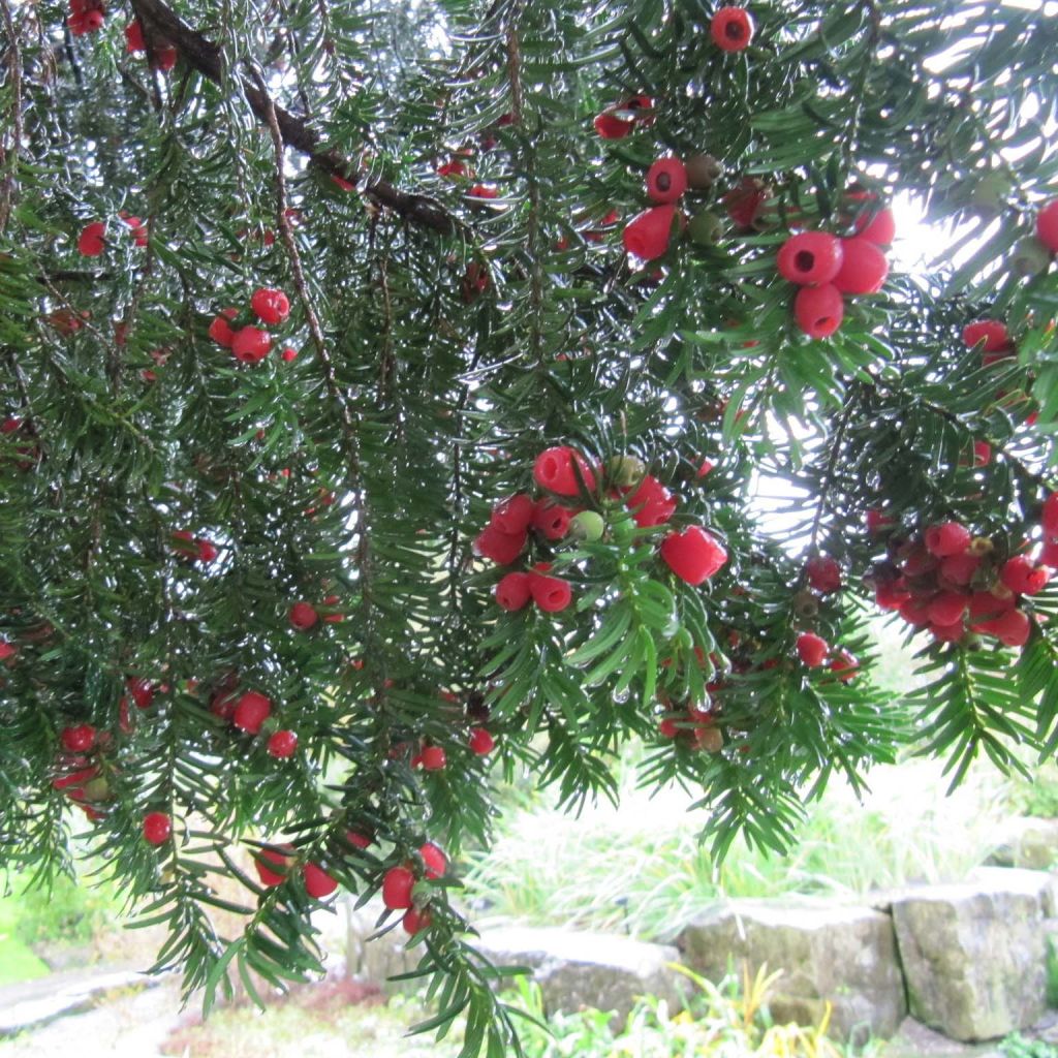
**Question:** Pick the farther one: the cluster of red berries @ (586,526) or the surface at (381,379).
**Answer:** The surface at (381,379).

**Question:** distance camera the red berry @ (693,555)
**Answer:** About 240 mm.

**Question:** distance camera the surface at (788,649)
**Answer:** About 296 mm.

**Question:** how far away is the surface at (1054,234) from the camera in this shot
**Answer:** About 199 mm.

**Question:** How far off is the surface at (452,633) from whoever took this picture?
**Answer:** About 347 mm.

